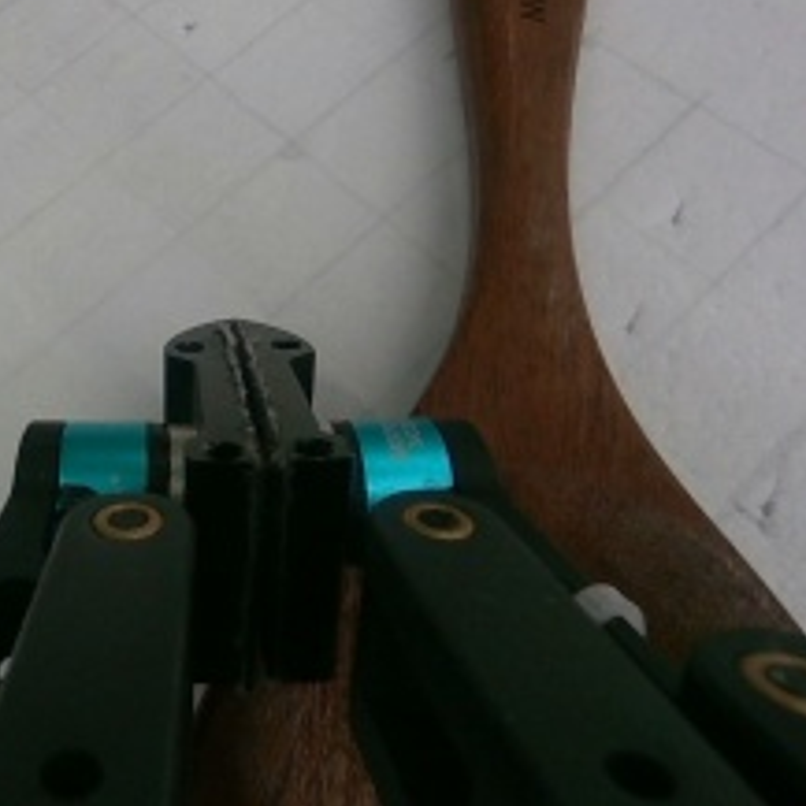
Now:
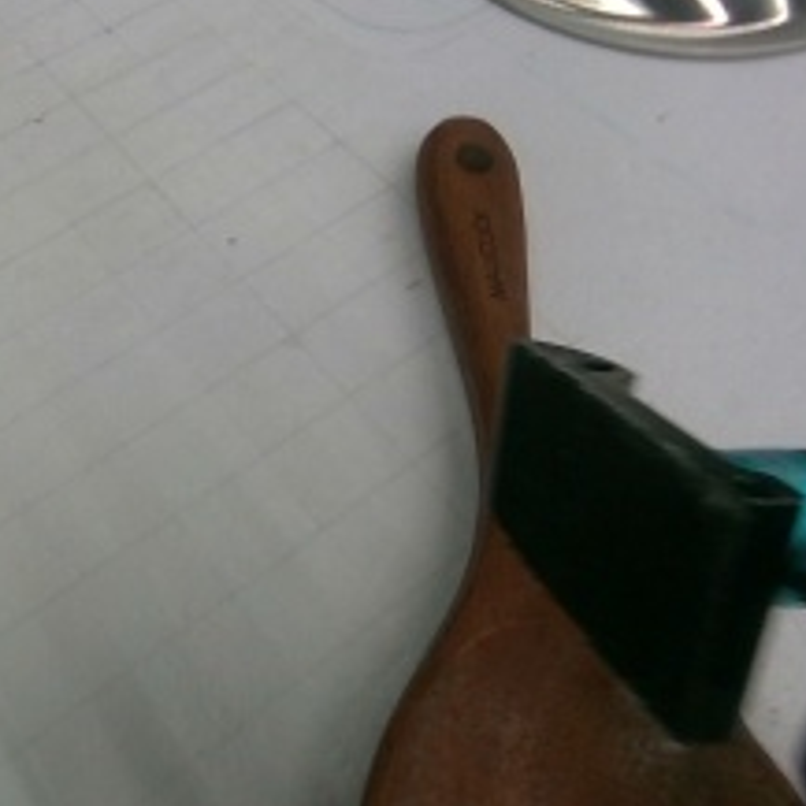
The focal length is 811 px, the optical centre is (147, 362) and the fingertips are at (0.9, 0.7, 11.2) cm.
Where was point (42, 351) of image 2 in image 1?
out of view
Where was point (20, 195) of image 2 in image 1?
out of view
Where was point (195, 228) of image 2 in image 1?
[135, 16]
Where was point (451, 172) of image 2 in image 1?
out of view
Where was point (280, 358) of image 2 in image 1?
[278, 177]
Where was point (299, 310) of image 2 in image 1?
[296, 107]
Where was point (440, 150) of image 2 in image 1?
out of view
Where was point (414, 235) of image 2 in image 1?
out of view
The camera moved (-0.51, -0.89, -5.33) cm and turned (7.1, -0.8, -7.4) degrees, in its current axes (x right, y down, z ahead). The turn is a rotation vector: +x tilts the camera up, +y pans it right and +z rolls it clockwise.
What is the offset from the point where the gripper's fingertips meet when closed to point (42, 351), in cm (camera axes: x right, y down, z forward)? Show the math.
Same point in image 1: out of view, so can't triangulate
Depth ≈ 18.6 cm
Right of the camera = (x - centre x) · depth / focal length = (42 - 147) · 18.6 / 811 = -2.4 cm
Down from the camera = (y - centre y) · depth / focal length = (351 - 362) · 18.6 / 811 = -0.3 cm
From the fingertips = (right, down, depth) - fingertips = (-2.4, -0.3, 18.6) - (0.9, 0.7, 11.2) = (-3.3, -1.0, 7.4) cm
Between the fingers? no
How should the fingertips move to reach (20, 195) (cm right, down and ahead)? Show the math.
Same point in image 1: out of view, so can't triangulate
Depth ≈ 21.1 cm
Right of the camera = (x - centre x) · depth / focal length = (20 - 147) · 21.1 / 811 = -3.3 cm
Down from the camera = (y - centre y) · depth / focal length = (195 - 362) · 21.1 / 811 = -4.3 cm
From the fingertips = (right, down, depth) - fingertips = (-3.3, -4.3, 21.1) - (0.9, 0.7, 11.2) = (-4.2, -5.0, 9.9) cm
Between the fingers? no
